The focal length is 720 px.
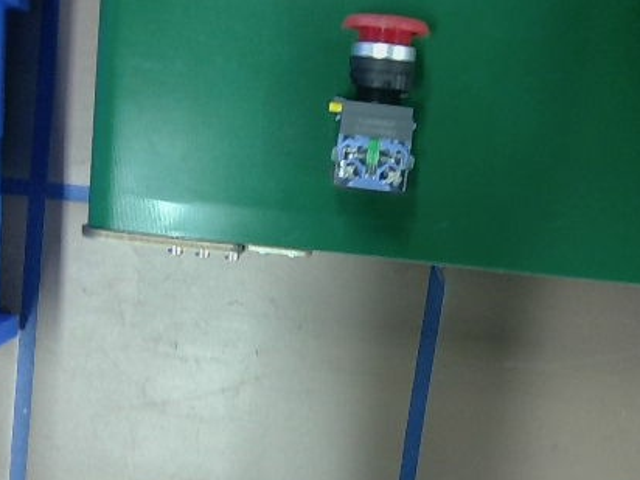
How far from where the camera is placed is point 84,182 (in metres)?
0.425

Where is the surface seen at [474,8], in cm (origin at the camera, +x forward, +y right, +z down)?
(34.2, 7.4, -11.0)

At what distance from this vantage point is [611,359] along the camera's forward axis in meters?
0.431

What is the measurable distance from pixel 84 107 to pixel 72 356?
0.488 feet

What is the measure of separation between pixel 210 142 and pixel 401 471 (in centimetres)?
23.6

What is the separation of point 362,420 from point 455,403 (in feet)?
0.190

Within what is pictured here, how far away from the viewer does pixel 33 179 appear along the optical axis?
0.425 meters

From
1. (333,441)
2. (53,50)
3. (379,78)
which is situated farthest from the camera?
(333,441)

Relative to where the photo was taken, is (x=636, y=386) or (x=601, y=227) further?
(x=636, y=386)

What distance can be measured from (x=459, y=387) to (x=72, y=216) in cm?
25.3

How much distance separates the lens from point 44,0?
0.412 meters

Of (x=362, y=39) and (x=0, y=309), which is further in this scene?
(x=0, y=309)

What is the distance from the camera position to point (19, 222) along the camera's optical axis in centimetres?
42.9

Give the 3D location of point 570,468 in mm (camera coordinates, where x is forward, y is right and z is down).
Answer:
(440, 155, 141)

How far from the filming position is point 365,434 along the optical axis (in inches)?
17.37

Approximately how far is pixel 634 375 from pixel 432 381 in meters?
0.122

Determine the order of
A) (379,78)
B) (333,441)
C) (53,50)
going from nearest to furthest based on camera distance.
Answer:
1. (379,78)
2. (53,50)
3. (333,441)

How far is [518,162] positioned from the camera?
1.152 feet

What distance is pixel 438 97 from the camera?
0.348 m

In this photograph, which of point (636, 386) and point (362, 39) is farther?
point (636, 386)

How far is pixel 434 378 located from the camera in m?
0.435

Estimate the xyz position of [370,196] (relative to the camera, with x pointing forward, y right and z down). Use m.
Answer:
(0.354, 0.025, -0.021)

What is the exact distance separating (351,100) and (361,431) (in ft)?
0.683
